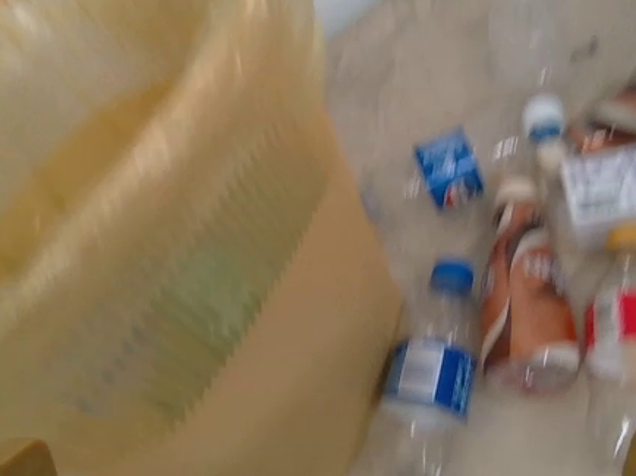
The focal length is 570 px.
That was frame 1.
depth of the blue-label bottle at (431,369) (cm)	35.5
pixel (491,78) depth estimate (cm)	54.9
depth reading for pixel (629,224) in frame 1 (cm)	37.6
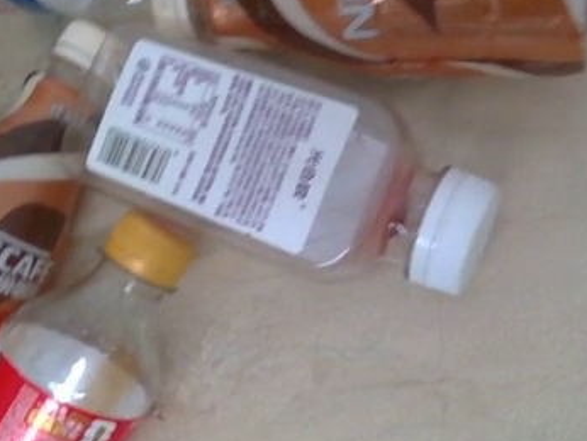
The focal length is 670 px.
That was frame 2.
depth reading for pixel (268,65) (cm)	23.6
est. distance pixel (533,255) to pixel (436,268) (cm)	5.1
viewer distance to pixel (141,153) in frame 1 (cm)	16.8
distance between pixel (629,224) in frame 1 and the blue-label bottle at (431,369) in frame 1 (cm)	16.6
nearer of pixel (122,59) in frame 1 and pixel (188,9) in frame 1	pixel (188,9) in frame 1
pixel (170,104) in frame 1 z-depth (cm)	17.5
